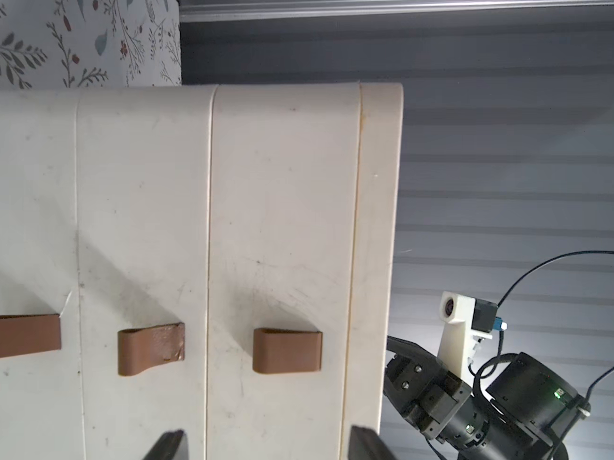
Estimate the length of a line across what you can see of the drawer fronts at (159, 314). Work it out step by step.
Actual size ≈ 7.5 cm
Opposite edges: (80, 313), (206, 315)
Apparent size = sqrt((206 - 80)^2 + (315 - 313)^2) = 126 px
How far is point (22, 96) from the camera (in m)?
0.177
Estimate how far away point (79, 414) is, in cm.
19.2
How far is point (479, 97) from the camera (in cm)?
50.8
